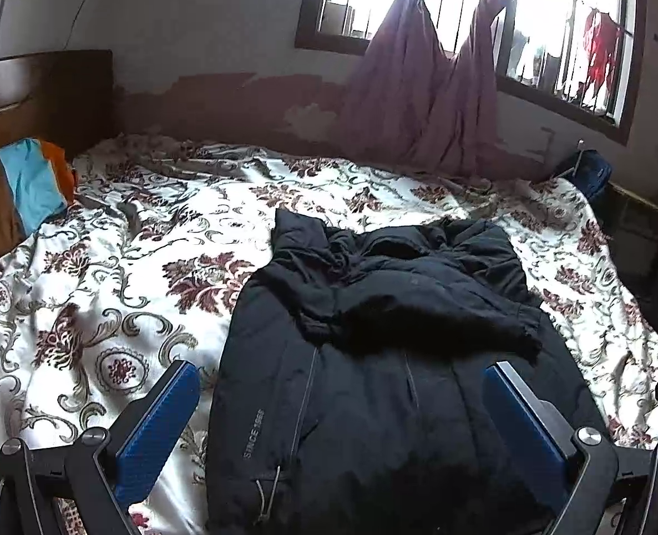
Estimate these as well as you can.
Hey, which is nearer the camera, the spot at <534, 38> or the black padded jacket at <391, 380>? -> The black padded jacket at <391, 380>
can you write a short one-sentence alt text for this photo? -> a black jacket lies on a bed with a floral bedspread, with two blue-padded gripper fingers in front.
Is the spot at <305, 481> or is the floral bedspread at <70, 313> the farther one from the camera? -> The floral bedspread at <70, 313>
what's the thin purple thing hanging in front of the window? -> a curtain
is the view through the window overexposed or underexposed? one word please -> overexposed
